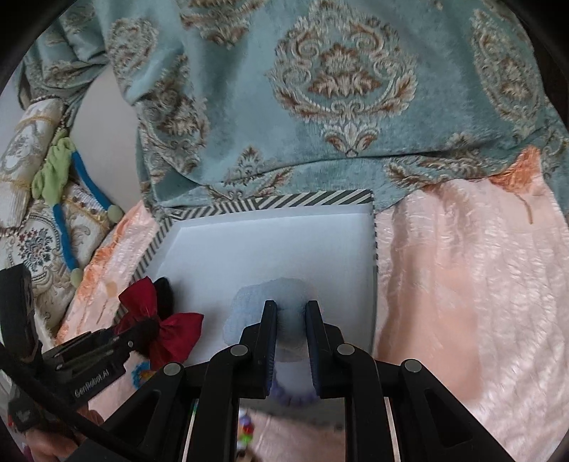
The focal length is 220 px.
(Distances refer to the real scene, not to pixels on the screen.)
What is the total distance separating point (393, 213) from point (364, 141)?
0.366 ft

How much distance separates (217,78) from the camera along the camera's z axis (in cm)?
25.5

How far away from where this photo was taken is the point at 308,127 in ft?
0.912

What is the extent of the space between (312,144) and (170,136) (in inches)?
10.85

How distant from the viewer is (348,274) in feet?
0.684

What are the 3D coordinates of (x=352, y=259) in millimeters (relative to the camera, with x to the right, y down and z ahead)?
(67, 8, 216)

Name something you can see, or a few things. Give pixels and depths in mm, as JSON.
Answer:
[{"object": "scrunchie", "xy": [248, 313], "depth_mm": 122}]

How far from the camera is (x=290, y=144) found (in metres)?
0.300

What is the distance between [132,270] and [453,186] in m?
0.551

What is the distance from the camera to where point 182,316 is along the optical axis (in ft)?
0.583

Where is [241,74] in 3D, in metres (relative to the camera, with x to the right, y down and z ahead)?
(-0.071, -0.280, 0.256)

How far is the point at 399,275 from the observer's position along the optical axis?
181mm

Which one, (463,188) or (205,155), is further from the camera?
(205,155)

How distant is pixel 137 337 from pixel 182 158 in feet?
1.148

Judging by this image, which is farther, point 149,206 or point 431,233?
point 149,206

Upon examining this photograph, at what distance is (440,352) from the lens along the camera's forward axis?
0.134m

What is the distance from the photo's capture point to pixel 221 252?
0.289 m

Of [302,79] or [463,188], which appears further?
[302,79]
